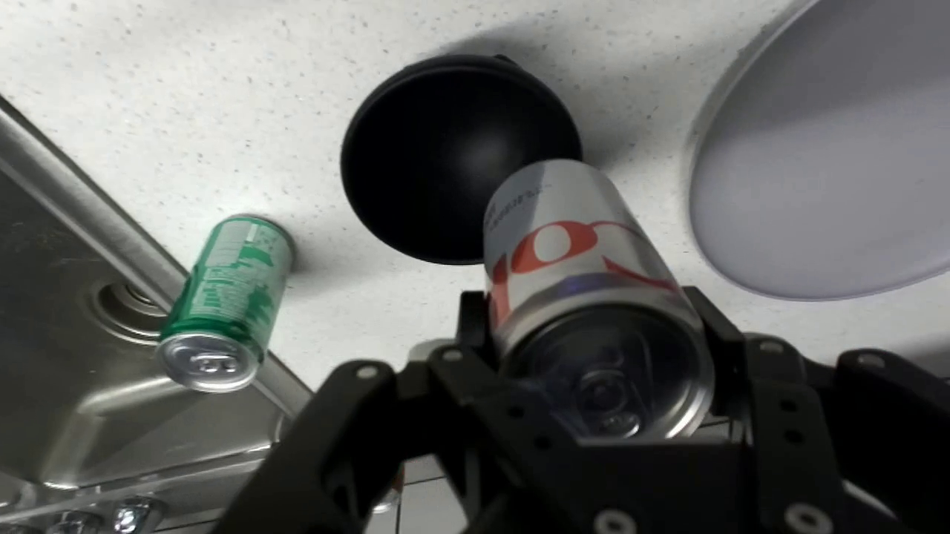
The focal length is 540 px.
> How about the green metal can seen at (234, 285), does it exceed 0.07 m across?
No
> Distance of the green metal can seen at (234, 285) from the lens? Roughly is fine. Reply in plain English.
The distance from the camera to the green metal can seen at (234, 285) is 0.32 m.
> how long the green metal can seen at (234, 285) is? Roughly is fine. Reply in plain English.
Judging from the image, the green metal can seen at (234, 285) is about 0.11 m long.
